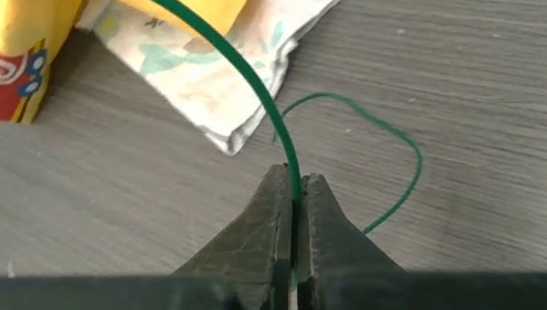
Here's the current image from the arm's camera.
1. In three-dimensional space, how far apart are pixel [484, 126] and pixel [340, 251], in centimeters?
15.8 cm
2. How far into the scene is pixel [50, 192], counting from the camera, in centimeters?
36.4 cm
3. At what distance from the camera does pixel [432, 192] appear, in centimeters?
23.1 cm
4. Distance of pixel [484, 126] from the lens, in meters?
0.225 m
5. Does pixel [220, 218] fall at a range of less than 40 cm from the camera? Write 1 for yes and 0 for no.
1
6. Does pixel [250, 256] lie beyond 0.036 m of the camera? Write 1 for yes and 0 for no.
1
